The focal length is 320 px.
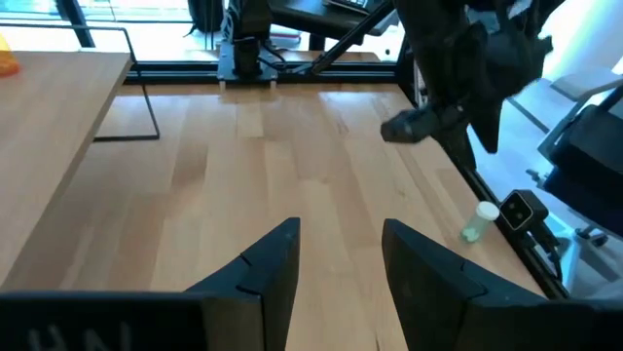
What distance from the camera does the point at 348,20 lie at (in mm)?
880

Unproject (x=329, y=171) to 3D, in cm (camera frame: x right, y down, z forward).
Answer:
(2.5, -1.2, 52.7)

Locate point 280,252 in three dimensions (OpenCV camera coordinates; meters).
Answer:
(-0.008, 0.018, 0.077)

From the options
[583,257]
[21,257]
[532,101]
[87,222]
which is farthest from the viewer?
[532,101]

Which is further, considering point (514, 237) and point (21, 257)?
point (514, 237)

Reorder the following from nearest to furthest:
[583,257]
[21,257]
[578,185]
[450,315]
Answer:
1. [450,315]
2. [21,257]
3. [578,185]
4. [583,257]

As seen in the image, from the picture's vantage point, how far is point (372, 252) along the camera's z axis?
417 mm

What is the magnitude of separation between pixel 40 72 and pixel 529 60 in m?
0.537

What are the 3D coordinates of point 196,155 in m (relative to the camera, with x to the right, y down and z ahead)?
(-0.197, -0.038, 0.523)

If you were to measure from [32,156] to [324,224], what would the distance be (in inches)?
12.84

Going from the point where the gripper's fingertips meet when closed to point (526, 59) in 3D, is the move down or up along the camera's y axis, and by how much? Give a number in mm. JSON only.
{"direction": "up", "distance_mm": 124}

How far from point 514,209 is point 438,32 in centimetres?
29.0

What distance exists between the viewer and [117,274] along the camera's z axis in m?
0.361

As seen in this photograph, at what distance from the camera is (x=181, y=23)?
299.8 cm

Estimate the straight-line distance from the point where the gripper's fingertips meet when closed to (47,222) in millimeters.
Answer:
254

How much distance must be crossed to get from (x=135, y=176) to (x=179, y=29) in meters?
3.013

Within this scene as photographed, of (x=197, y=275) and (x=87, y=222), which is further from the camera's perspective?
(x=87, y=222)

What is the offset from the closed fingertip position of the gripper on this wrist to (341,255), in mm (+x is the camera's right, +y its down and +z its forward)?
(24, 81, 299)

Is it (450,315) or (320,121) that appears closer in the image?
(450,315)

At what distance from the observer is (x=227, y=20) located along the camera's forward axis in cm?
64.3

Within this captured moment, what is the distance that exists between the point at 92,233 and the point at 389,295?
1.240 feet

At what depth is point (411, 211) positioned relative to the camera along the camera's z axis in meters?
0.479

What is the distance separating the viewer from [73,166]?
0.287 meters

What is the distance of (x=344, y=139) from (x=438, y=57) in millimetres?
300

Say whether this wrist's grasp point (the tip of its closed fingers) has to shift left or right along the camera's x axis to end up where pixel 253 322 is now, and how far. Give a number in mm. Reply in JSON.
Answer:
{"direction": "left", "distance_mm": 21}

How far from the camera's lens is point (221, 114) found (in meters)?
0.618

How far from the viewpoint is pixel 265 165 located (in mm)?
522
